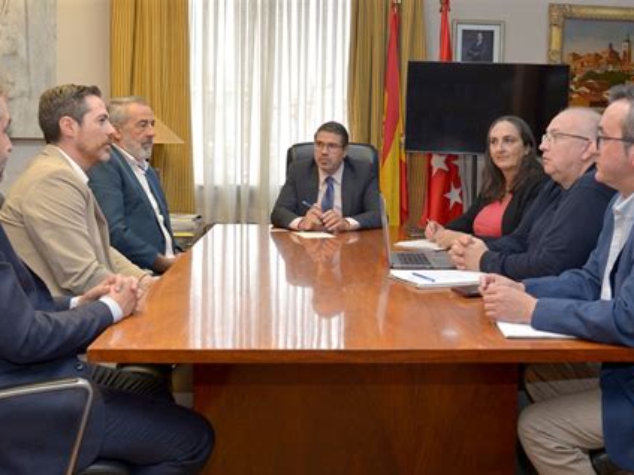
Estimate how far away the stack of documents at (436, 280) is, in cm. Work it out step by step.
Edge pixels: (390, 275), (482, 275)
Actual size ≈ 29.5 cm
Size in pixels = 482 − 390 = 92 px
Focal length ≈ 760 px
Distance from the camera = focal length × actual size ÷ size in pixels = 760 × 29.5 ÷ 92 = 243.7 cm
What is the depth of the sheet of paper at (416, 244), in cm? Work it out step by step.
Edge pixels: (394, 245), (444, 247)
Actual size ≈ 22.6 cm
Size in pixels = √((444 − 394)² + (247 − 245)²) = 50 px
Distance from the camera = focal length × actual size ÷ size in pixels = 760 × 22.6 ÷ 50 = 343.5 cm
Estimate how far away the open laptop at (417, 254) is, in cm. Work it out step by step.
Edge pixels: (379, 201), (455, 267)
Actual size ≈ 37.1 cm
Size in pixels = √((455 − 379)² + (267 − 201)²) = 101 px
Distance from the camera = focal length × actual size ÷ size in pixels = 760 × 37.1 ÷ 101 = 279.2 cm
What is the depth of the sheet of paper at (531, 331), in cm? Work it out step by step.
Edge pixels: (498, 329), (575, 337)
Actual size ≈ 17.8 cm
Size in pixels = √((575 − 498)² + (337 − 329)²) = 77 px
Distance from the camera = focal length × actual size ÷ size in pixels = 760 × 17.8 ÷ 77 = 175.7 cm
